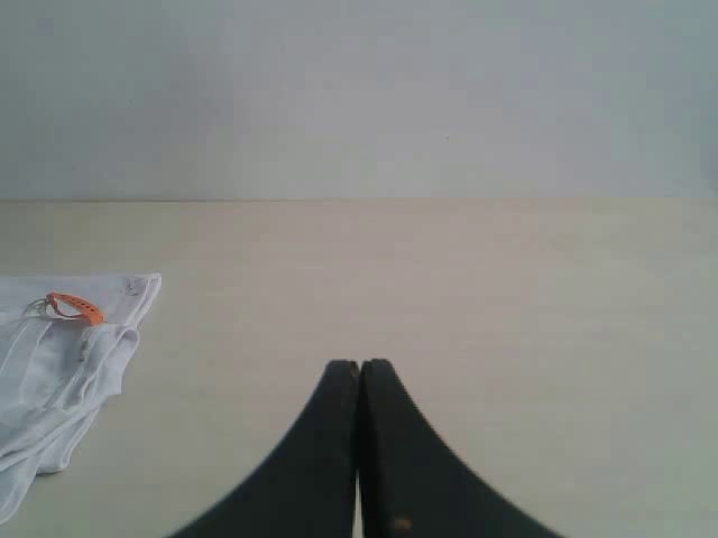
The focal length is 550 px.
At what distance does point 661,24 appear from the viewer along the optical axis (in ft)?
1.801

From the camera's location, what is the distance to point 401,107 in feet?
1.958

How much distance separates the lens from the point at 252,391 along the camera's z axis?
393 millimetres

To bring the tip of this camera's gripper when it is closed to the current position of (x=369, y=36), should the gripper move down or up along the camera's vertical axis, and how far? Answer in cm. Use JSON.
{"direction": "up", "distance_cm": 24.3}

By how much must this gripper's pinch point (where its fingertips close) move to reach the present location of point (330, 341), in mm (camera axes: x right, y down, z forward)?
(-21, 42, 318)

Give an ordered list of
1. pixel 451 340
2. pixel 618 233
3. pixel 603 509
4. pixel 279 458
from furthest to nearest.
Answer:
pixel 618 233
pixel 451 340
pixel 603 509
pixel 279 458

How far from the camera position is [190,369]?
1.353 ft

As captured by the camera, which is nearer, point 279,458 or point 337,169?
point 279,458

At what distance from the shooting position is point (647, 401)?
0.380 metres

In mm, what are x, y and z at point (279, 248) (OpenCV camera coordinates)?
(-80, 0, 567)

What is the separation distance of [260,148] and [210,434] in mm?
353

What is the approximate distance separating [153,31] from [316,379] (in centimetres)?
38.5

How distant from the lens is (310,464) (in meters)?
0.077

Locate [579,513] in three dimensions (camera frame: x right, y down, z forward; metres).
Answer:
(0.123, 0.147, 0.309)

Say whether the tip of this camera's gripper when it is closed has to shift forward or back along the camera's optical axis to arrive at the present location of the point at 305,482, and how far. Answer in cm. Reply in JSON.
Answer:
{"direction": "back", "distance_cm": 4.8}

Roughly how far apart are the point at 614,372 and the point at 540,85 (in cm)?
31.7

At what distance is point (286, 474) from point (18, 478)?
338mm

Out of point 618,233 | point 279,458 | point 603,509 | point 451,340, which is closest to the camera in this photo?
point 279,458

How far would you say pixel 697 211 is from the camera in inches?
24.58

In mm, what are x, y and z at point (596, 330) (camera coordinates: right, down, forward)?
(191, 66, 446)

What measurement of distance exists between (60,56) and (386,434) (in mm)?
611

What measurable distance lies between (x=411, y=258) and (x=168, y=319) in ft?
0.760

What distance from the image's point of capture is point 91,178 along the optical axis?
25.52 inches

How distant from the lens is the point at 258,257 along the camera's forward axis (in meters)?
0.552

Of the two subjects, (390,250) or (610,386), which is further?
(390,250)

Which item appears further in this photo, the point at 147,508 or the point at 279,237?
the point at 279,237

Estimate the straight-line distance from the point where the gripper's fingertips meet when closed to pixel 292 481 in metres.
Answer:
0.049
